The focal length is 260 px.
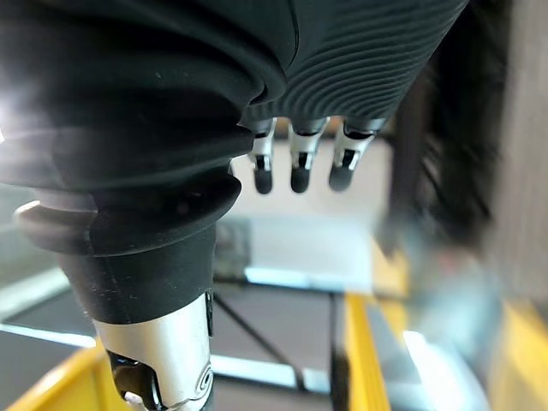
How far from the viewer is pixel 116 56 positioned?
0.04m

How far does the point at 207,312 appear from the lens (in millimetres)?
90

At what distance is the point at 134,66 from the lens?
1.72 inches

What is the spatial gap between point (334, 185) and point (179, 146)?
0.15 m

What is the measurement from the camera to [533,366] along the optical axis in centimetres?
63.0

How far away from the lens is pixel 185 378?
8.1cm

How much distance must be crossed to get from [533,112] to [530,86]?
0.344 ft

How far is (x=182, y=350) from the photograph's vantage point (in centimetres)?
8.3

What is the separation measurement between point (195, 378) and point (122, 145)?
2.84 inches

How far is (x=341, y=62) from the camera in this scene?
6.1 centimetres

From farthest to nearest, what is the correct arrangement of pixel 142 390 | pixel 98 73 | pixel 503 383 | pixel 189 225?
pixel 503 383 > pixel 142 390 > pixel 189 225 > pixel 98 73

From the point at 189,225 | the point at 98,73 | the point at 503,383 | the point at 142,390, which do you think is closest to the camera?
the point at 98,73

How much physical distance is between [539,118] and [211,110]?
4.338 feet

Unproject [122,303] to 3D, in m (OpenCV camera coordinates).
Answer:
(-0.040, 0.025, 0.073)

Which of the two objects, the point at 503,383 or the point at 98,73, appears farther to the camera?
the point at 503,383

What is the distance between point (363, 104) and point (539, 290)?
1.23m

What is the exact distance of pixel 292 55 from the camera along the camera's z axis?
59mm

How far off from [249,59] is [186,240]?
0.148ft

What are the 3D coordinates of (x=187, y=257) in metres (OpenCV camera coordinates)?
(-0.022, 0.012, 0.073)

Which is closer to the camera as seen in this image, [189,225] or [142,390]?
[189,225]

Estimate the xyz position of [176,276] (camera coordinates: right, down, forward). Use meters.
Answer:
(-0.026, 0.017, 0.074)

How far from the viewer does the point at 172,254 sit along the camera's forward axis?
70 mm

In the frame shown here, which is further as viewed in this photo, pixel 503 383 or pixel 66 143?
pixel 503 383
